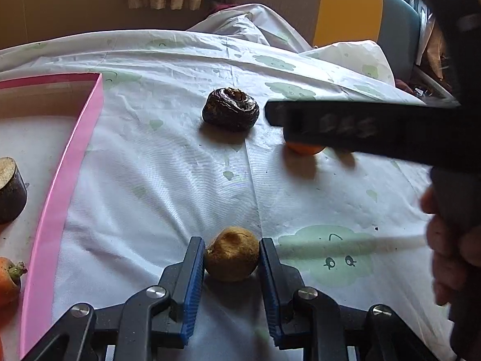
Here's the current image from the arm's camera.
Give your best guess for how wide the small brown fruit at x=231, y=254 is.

Approximately 1.0 in

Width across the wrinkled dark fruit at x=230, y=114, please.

Approximately 1.8 in

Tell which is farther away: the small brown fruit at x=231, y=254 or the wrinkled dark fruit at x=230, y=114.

The wrinkled dark fruit

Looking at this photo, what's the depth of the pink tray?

Approximately 4.9 in

